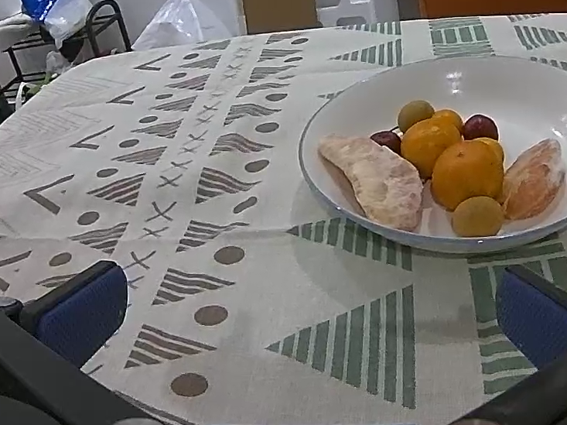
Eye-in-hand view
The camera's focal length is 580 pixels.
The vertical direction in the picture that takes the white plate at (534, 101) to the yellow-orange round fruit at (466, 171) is down.
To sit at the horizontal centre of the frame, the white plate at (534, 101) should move left.
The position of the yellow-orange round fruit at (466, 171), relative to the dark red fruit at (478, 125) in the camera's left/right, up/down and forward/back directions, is 24 millimeters to the left, 26 millimeters down and 56 millimeters back.
